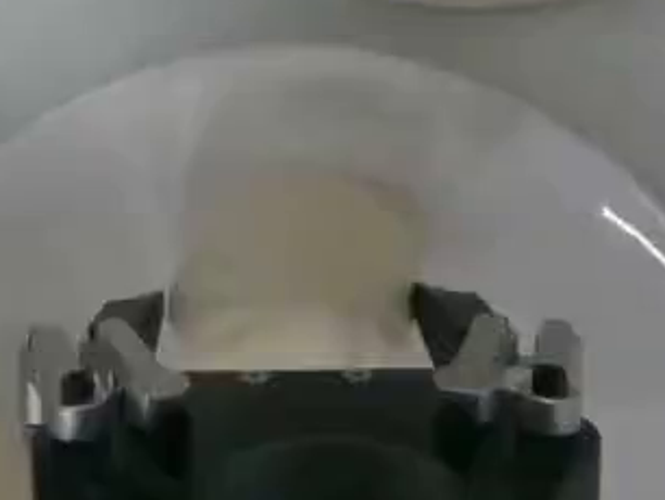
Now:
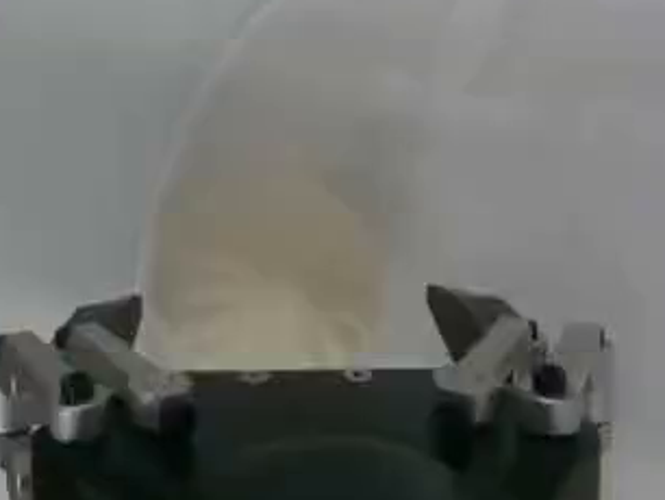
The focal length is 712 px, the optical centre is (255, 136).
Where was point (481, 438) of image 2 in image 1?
on the gripper
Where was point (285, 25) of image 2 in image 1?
out of view
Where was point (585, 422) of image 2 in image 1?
on the gripper
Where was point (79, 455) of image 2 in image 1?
on the gripper
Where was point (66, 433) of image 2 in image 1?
on the gripper
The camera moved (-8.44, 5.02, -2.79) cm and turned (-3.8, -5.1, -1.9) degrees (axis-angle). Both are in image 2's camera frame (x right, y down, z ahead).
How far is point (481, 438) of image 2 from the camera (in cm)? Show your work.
Same point in image 1: it moves with the camera, so can't triangulate
Depth: about 12.2 cm
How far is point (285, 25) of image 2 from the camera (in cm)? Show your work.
Same point in image 1: out of view, so can't triangulate
Depth: about 25.7 cm
